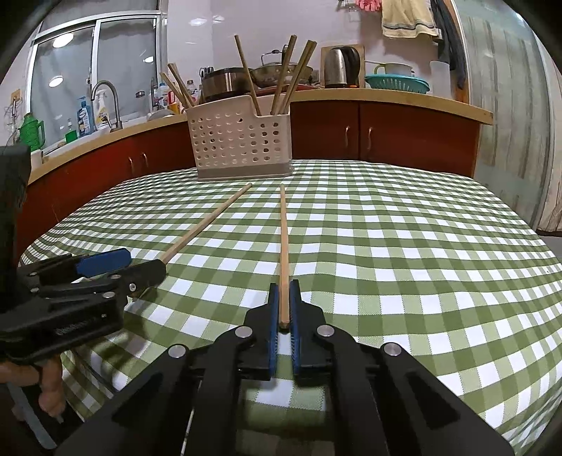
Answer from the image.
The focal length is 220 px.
Camera-to-surface at [213, 113] range?
A. 31 centimeters
B. 14 centimeters
Answer:
A. 31 centimeters
Can you tell me whether the surface at [381, 334] or the surface at [267, 176] is closer to the camera?
A. the surface at [381, 334]
B. the surface at [267, 176]
Answer:
A. the surface at [381, 334]
Tell me the distance from the camera to the surface at [305, 388].
A. 8 centimeters
B. 5 centimeters
C. 3 centimeters
D. 2 centimeters
Answer:
A. 8 centimeters
how far away is the surface at [442, 201] from the camera in this shot
A. 50 centimeters
B. 219 centimeters
C. 105 centimeters
D. 24 centimeters
Answer:
D. 24 centimeters
How far does the camera sit from the surface at [325, 179]?
A. 154 centimeters
B. 335 centimeters
C. 71 centimeters
D. 33 centimeters
Answer:
D. 33 centimeters
